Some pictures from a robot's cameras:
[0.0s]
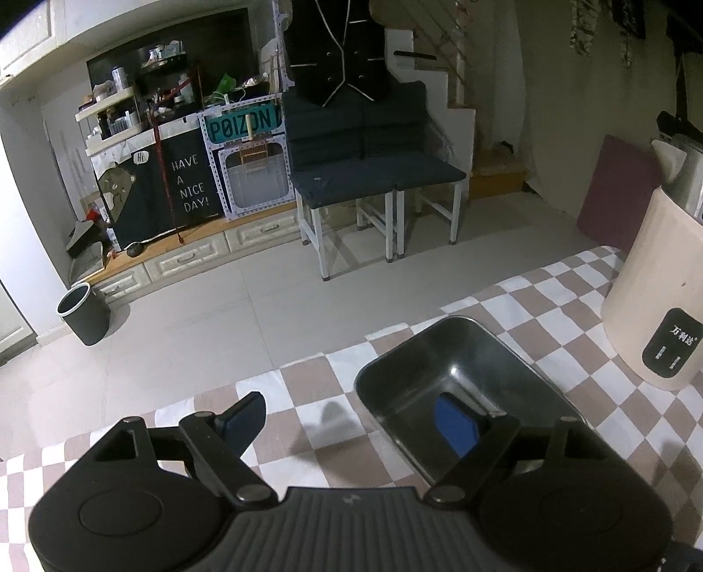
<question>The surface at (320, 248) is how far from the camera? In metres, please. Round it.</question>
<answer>about 1.5 m</answer>
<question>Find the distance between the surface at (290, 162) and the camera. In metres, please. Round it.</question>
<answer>about 1.5 m</answer>
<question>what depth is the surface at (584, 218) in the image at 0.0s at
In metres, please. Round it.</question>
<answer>about 1.8 m</answer>
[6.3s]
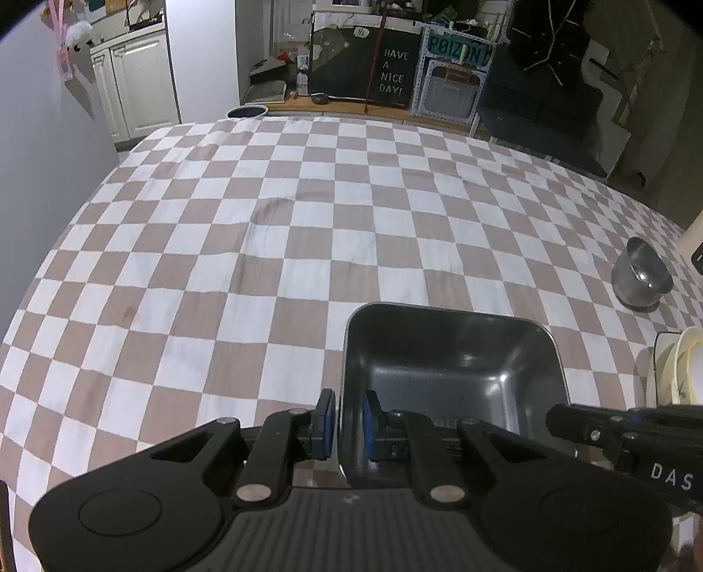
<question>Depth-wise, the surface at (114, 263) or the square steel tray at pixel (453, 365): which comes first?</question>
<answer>the square steel tray at pixel (453, 365)</answer>
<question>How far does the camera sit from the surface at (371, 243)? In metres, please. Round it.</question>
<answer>about 0.3 m</answer>
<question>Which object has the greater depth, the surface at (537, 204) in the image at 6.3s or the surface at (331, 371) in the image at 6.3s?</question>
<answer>the surface at (537, 204) in the image at 6.3s</answer>
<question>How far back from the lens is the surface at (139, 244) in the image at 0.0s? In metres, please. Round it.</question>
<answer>about 1.5 m</answer>
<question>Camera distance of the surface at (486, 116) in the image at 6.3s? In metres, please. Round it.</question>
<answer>about 1.4 m</answer>
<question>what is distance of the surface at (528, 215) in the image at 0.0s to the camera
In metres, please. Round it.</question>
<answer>about 2.0 m</answer>
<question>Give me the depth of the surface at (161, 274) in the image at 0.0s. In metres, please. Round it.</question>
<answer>about 1.6 m</answer>
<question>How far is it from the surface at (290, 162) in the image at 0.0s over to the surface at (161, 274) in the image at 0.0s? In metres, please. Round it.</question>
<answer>about 0.9 m</answer>
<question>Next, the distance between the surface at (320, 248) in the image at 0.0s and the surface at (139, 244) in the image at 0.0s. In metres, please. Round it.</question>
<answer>about 1.0 m</answer>
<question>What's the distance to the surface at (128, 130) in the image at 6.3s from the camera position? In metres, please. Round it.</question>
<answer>about 1.7 m</answer>
